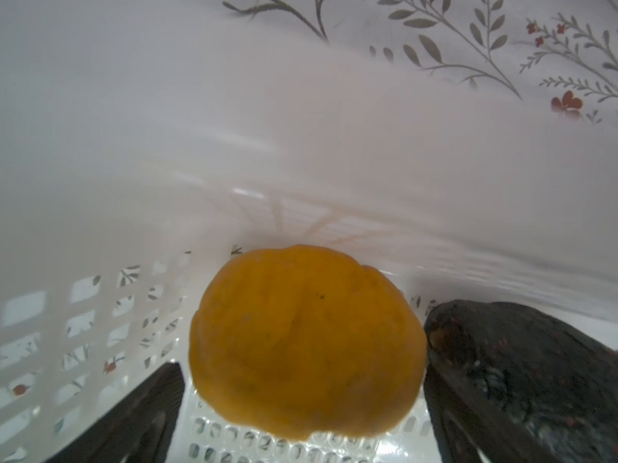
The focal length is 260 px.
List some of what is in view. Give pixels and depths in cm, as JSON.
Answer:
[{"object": "yellow-orange potato-shaped toy", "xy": [307, 340], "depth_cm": 7.8}]

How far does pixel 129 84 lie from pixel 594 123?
228 mm

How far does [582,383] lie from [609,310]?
80 millimetres

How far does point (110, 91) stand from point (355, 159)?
0.387 ft

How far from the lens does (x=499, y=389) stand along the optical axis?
0.313 feet

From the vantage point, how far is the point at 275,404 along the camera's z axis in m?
0.079

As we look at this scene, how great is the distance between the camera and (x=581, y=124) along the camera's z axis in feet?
0.441

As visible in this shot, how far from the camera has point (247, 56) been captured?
4.80 inches

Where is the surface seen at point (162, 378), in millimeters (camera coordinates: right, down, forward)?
(-47, 44, 82)

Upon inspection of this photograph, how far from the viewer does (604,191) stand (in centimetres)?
13.7

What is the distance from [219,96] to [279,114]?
0.095ft

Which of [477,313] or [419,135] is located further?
[419,135]

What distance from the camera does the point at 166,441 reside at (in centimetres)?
8.5

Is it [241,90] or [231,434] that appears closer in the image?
[241,90]

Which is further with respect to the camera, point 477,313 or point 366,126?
point 366,126

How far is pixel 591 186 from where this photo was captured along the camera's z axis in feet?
0.449

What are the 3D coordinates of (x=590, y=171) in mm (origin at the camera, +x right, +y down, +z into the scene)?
(145, -29, 136)

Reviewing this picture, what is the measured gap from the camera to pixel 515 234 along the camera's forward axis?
13.7 cm
